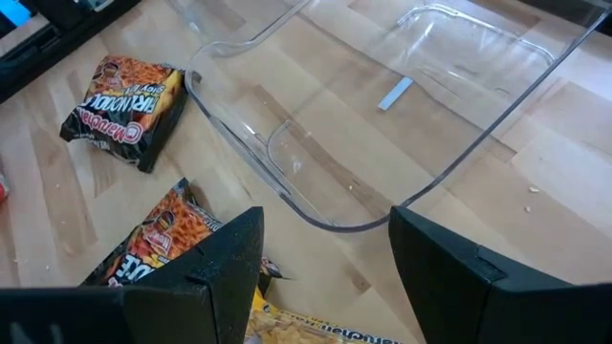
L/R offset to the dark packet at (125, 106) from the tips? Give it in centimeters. Best guess: 19.5cm left.
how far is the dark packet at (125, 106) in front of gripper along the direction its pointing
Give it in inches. That'd be 9.1in.
